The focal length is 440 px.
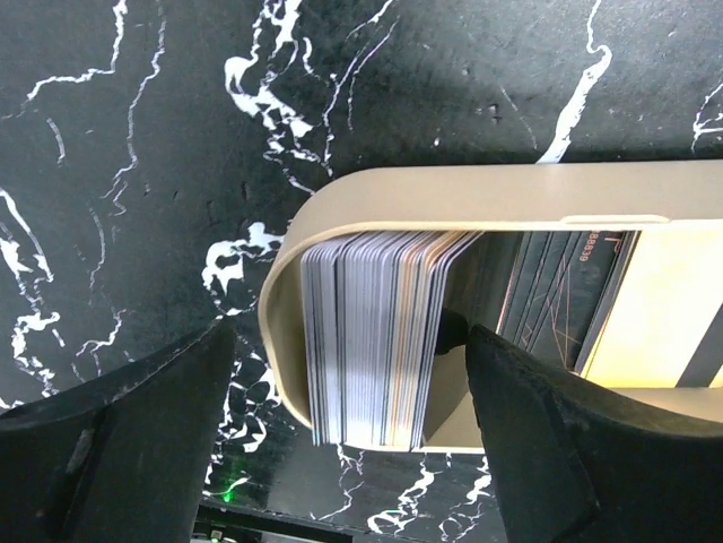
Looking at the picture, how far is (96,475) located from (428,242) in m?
0.08

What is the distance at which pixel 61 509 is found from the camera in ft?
0.21

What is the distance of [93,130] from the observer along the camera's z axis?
14.8 centimetres

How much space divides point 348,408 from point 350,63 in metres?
0.11

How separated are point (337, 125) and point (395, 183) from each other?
30 millimetres

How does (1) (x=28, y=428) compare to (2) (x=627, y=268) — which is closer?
(1) (x=28, y=428)

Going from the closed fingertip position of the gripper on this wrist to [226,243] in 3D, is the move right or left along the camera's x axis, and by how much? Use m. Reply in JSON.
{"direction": "left", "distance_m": 0.047}

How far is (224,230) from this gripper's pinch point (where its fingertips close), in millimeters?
62

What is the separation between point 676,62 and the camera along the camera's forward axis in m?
0.12

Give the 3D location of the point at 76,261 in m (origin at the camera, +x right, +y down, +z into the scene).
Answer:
(-0.116, -0.005, 0.184)

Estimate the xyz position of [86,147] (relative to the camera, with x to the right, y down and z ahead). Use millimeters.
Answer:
(-93, -44, 152)

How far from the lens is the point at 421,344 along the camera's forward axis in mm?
126

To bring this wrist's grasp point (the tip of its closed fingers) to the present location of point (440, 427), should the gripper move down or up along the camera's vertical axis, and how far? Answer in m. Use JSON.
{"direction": "down", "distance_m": 0.040}

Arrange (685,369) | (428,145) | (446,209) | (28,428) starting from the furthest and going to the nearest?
(685,369)
(428,145)
(446,209)
(28,428)

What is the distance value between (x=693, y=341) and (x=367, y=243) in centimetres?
13.3

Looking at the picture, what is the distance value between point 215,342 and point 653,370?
0.531 ft

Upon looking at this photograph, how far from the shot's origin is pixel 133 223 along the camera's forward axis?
0.17 m

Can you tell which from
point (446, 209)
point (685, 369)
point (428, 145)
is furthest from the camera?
point (685, 369)

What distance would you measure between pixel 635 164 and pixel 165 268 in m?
0.17

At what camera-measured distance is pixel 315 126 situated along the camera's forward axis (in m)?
0.14

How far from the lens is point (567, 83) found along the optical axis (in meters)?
0.13

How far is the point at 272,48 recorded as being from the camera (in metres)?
0.13

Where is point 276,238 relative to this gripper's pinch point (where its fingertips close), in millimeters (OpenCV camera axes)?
(-27, -33, 19)

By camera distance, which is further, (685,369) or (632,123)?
(685,369)

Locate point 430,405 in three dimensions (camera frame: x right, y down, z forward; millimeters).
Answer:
(26, 44, 148)

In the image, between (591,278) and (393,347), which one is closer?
(393,347)

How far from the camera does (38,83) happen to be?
0.14 meters
